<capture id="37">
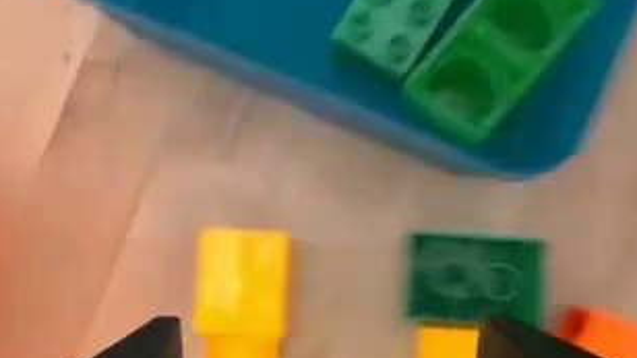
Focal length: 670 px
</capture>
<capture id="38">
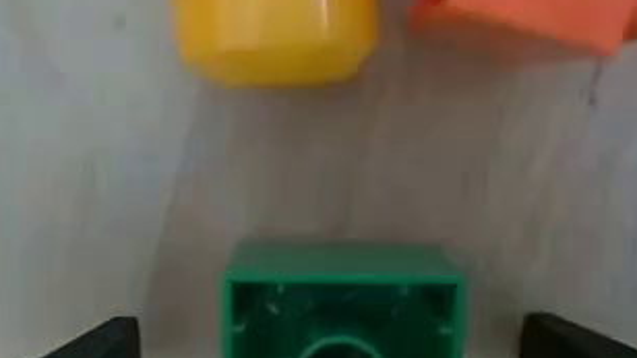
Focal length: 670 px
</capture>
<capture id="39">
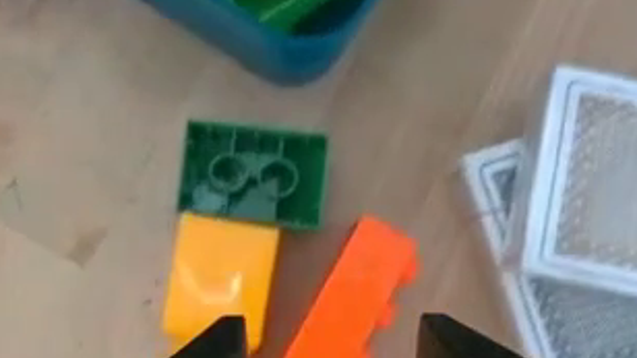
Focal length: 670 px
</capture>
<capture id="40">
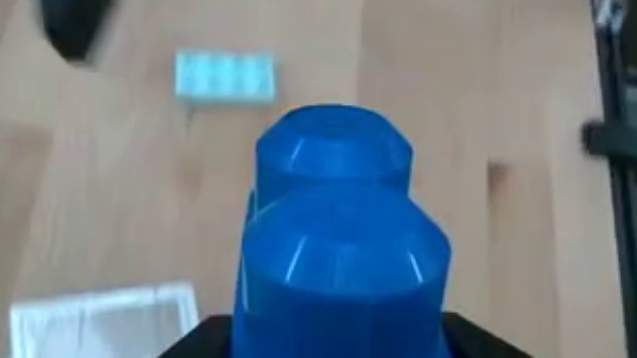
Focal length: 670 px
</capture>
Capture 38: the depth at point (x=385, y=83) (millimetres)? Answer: 105mm
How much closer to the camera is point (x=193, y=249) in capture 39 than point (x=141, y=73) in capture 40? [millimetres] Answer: 227mm
